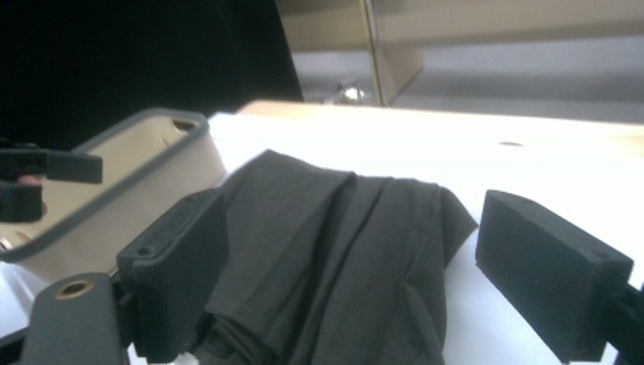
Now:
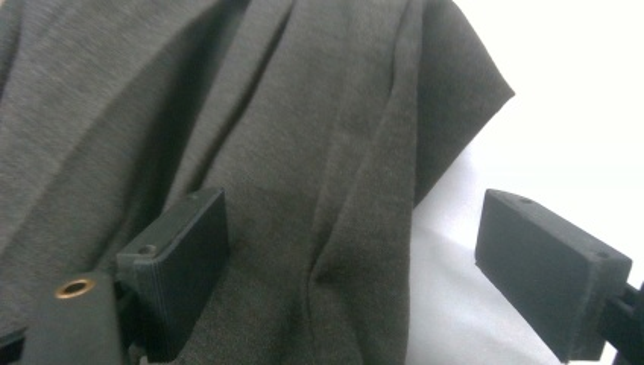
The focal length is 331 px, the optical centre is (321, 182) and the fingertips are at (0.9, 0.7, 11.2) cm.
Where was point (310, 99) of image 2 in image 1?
[395, 222]
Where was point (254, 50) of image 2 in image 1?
[365, 204]
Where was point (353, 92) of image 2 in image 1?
[417, 216]
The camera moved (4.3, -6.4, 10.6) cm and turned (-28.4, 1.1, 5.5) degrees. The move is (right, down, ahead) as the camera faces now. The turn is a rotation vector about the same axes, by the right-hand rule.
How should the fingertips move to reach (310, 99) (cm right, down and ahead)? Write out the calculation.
Match in image 1: (395, 222)
Lens distortion: small
With the camera's turn undone = (395, 222) rotated by (28.4, -1.1, -5.5) degrees = (389, 44)
Shift in x = 389 − 310 = 79 px
Pixels from centre = 389 − 321 = 68 px
Depth = (focal length × move right − pixels from centre × move ahead) ÷ shift = (331 × 4.3 − 68 × 10.6) ÷ 79 = (1423.3 − 720.8) ÷ 79 = 702.5 ÷ 79 = 8.9 cm
Right of the camera = (x − centre x) × depth ÷ focal length = (310 − 321) × 8.9 ÷ 331 = -0.3 cm
Down from the camera = (y − centre y) × depth ÷ focal length = (99 − 182) × 8.9 ÷ 331 = -2.2 cm
Offset = (right, down, depth) − fingertips = (-0.3, -2.2, 8.9) − (0.9, 0.7, 11.2) = (-1.2, -2.9, -2.3) cm
Between the fingers? no
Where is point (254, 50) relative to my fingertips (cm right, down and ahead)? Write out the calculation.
Match in image 1: (365, 204)
Lens distortion: small
With the camera's turn undone = (365, 204) rotated by (28.4, -1.1, -5.5) degrees = (356, 26)
Shift in x = 356 − 254 = 102 px
Pixels from centre = 356 − 321 = 35 px
Depth = (focal length × move right − pixels from centre × move ahead) ÷ shift = (331 × 4.3 − 35 × 10.6) ÷ 102 = (1423.3 − 371) ÷ 102 = 1052.3 ÷ 102 = 10.3 cm
Right of the camera = (x − centre x) × depth ÷ focal length = (254 − 321) × 10.3 ÷ 331 = -2.1 cm
Down from the camera = (y − centre y) × depth ÷ focal length = (50 − 182) × 10.3 ÷ 331 = -4.1 cm
Offset = (right, down, depth) − fingertips = (-2.1, -4.1, 10.3) − (0.9, 0.7, 11.2) = (-3.0, -4.8, -0.9) cm
Between the fingers? no
